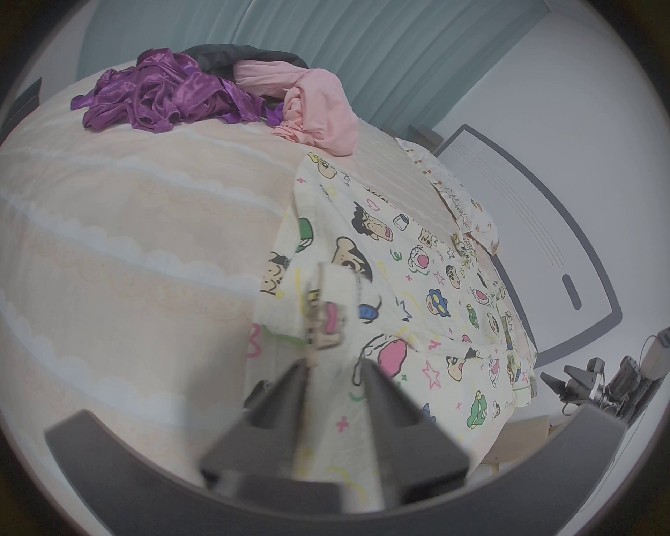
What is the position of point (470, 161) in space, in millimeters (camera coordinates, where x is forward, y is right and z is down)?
(875, 867, -676)

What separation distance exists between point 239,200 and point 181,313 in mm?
99

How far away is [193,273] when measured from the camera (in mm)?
92

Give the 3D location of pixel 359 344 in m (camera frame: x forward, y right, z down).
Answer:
(0.103, 0.015, 0.046)

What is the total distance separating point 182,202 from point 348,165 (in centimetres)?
26.4

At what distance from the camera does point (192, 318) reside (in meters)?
0.081

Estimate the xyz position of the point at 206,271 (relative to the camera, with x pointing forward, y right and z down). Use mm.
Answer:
(98, -79, 2)

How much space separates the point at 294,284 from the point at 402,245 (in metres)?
0.161

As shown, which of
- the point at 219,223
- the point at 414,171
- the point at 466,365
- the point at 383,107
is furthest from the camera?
the point at 383,107

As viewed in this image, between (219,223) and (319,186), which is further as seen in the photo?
(319,186)

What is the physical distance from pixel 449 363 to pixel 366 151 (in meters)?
0.491

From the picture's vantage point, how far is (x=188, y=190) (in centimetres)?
11.4

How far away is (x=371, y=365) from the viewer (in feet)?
0.290

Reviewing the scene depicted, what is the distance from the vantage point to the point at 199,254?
0.100m

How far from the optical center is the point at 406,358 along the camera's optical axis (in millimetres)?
114

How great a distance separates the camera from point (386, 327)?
0.389 ft

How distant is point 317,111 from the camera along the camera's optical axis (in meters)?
0.217

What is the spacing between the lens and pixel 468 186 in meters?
0.880

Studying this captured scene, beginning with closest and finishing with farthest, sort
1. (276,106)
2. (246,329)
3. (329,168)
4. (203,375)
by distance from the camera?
(203,375) → (246,329) → (329,168) → (276,106)

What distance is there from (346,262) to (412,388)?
0.100 m

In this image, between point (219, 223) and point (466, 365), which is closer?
point (219, 223)

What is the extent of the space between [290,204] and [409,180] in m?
0.478

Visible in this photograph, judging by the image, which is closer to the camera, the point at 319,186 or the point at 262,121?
the point at 319,186
